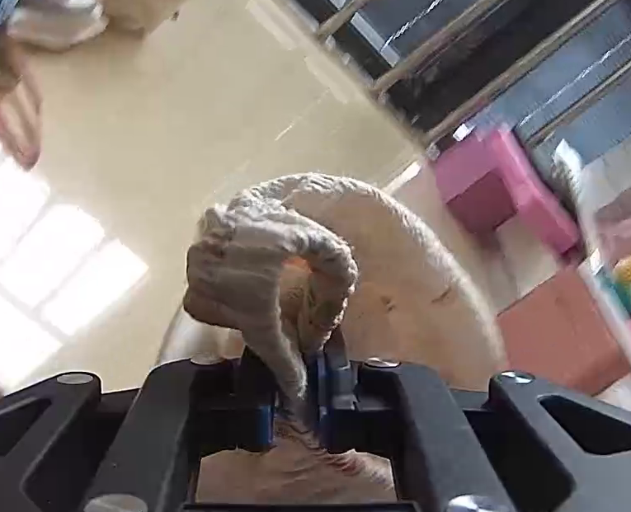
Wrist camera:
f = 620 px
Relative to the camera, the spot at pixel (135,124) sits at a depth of 37.8 cm.
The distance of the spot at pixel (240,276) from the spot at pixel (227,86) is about 46.4 cm.
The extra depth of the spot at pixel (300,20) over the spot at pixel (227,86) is 35.6 cm.
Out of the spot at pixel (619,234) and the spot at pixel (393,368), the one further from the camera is the spot at pixel (619,234).
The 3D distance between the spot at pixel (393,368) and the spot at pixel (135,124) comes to 31.6 cm.
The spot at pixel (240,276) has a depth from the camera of 10.2 cm.
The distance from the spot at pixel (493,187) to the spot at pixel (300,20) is 38.7 cm.
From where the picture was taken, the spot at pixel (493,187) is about 90.1 cm away.
